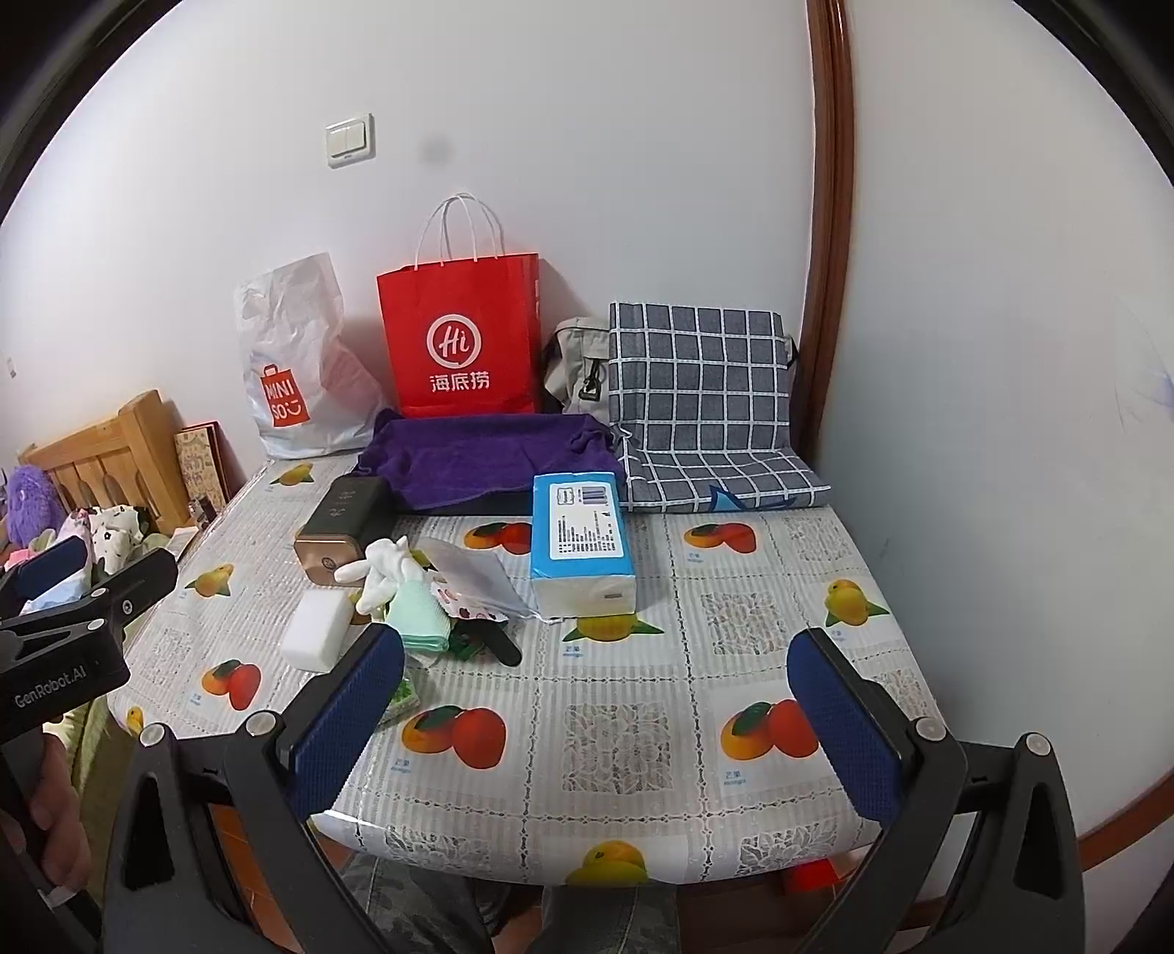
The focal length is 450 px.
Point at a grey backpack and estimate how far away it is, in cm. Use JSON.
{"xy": [577, 349], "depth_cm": 65.7}
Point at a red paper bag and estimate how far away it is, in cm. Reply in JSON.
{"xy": [462, 329], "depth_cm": 61.6}
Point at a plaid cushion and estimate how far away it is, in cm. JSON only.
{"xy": [698, 382], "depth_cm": 61.5}
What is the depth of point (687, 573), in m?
0.46
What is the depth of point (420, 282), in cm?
57.1
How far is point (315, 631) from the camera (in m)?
0.34
